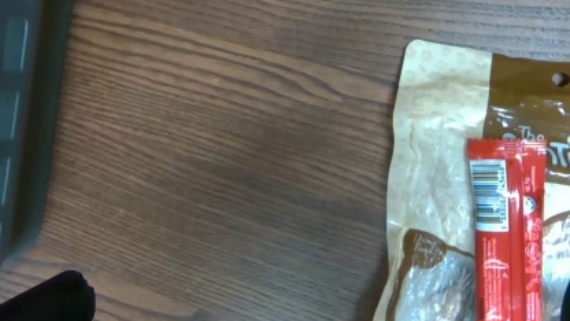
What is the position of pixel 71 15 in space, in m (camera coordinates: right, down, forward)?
(-0.130, -0.089, 0.279)

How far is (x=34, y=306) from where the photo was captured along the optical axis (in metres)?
0.084

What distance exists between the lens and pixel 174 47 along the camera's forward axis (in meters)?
0.266

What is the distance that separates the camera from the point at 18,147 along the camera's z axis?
0.251 metres

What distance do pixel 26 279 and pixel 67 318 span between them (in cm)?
25.9

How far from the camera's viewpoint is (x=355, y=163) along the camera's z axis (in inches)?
9.76

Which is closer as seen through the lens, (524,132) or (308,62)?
(524,132)

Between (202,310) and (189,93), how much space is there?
0.436 ft

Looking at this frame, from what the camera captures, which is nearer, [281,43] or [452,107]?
[452,107]

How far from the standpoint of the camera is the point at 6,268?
31.6 cm

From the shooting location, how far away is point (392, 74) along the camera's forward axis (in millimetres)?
237

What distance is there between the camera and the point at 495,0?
0.219 m

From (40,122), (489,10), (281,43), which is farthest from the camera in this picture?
(40,122)

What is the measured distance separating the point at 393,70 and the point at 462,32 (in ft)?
0.133

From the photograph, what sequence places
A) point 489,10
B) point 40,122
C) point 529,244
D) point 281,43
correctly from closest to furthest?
point 529,244
point 489,10
point 281,43
point 40,122

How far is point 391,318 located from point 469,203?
7.5 cm

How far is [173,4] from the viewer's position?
26.3cm

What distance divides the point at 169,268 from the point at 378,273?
0.129 metres

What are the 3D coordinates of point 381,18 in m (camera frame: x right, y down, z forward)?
(0.052, -0.077, 0.234)

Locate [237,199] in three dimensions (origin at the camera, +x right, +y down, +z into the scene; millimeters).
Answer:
(-27, 23, 268)

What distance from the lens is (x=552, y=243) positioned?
20.3 cm

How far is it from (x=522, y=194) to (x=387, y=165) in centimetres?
7.2

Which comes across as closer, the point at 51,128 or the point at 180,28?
the point at 180,28
